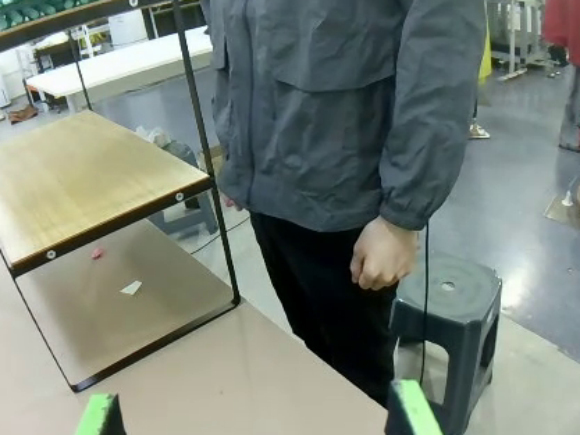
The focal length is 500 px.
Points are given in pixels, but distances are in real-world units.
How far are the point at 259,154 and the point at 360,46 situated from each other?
0.241 m

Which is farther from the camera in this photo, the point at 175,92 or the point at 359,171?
the point at 175,92

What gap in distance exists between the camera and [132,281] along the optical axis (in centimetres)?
61.3

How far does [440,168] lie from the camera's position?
1.771ft

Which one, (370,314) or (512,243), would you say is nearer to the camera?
(370,314)

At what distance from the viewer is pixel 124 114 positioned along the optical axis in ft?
13.504

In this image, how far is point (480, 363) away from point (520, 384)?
0.236 meters

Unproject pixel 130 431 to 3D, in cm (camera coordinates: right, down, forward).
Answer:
(-14.3, 19.4, 41.0)

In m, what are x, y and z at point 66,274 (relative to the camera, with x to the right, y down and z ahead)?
(-0.307, 0.076, 0.639)

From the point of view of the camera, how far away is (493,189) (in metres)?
2.315

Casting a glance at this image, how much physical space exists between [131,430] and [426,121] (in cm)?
43.3

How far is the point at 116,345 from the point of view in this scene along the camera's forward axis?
0.511m

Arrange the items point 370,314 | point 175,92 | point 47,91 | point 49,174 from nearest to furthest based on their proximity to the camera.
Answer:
point 49,174 → point 370,314 → point 47,91 → point 175,92

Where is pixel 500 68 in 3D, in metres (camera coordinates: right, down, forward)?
(1.915, -1.356, 4.149)

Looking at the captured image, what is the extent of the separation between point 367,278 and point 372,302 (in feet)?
0.631

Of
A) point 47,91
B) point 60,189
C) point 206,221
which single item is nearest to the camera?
point 60,189

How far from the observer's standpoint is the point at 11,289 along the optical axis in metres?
0.617

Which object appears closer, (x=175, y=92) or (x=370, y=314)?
(x=370, y=314)

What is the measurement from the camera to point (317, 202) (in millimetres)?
691

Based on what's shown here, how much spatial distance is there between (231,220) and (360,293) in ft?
5.903

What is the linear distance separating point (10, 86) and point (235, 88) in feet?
17.405

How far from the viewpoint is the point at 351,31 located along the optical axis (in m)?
0.559

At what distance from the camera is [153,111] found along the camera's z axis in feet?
13.387
